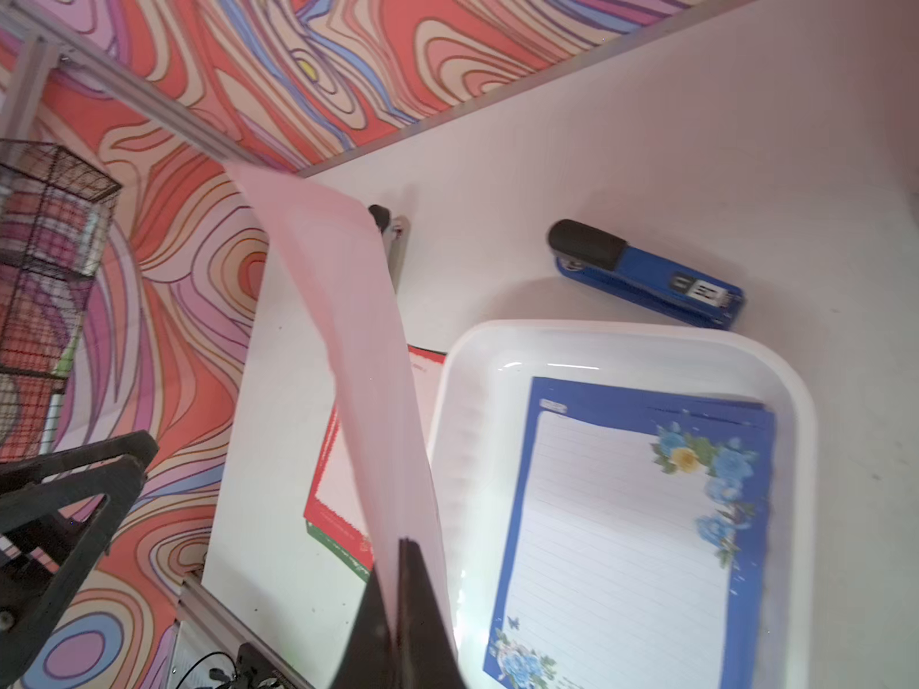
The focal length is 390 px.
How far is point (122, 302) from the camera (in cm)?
62.0
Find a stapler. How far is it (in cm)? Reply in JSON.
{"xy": [643, 274], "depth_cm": 31.5}
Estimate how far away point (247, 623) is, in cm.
57.7
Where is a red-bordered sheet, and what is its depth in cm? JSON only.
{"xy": [342, 488], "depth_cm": 51.5}
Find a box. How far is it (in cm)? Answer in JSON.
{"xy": [792, 418], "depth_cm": 23.5}
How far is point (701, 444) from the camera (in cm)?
29.9
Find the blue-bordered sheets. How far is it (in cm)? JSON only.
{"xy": [632, 524], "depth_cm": 31.5}
